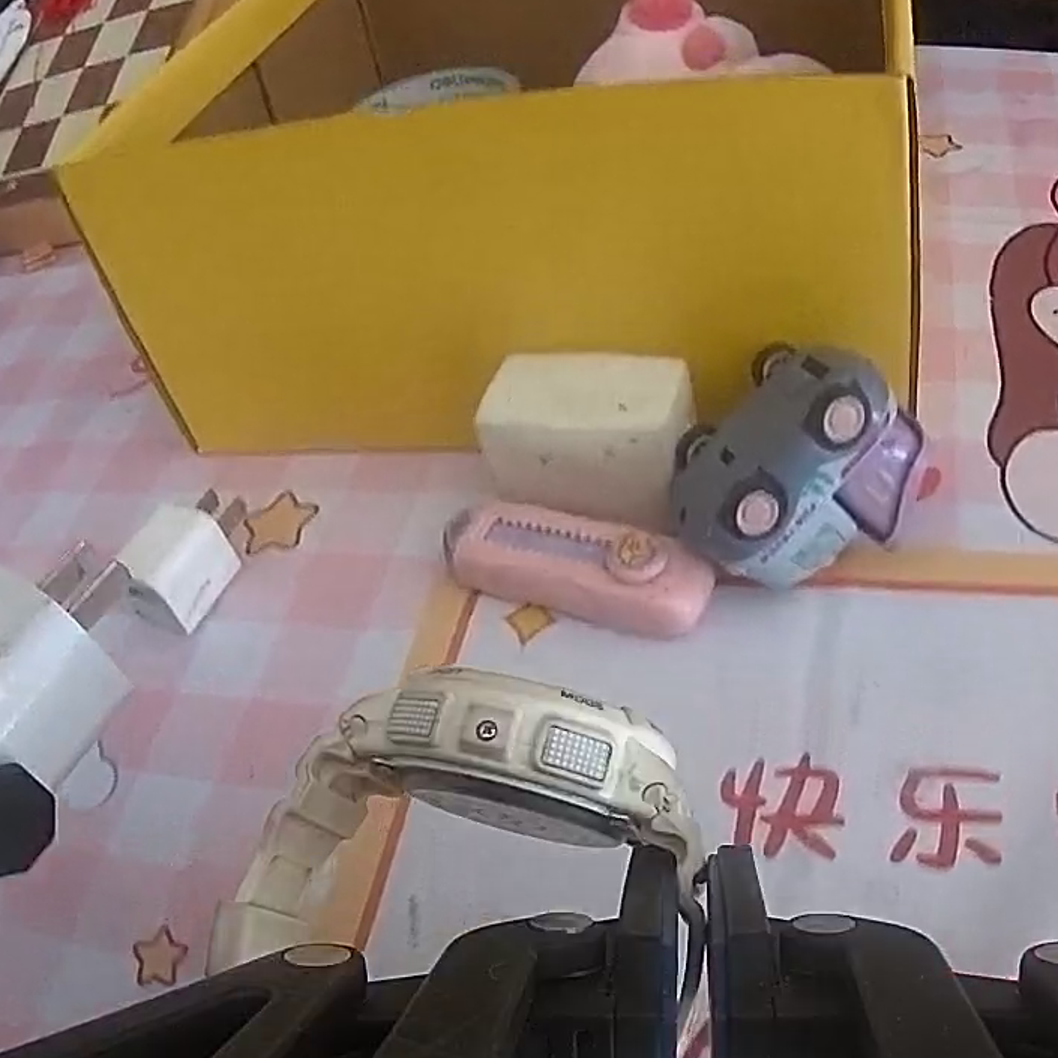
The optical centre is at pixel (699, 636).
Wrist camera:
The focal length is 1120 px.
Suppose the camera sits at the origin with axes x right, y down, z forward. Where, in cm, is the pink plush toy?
[-0.5, -19.7, 35.4]
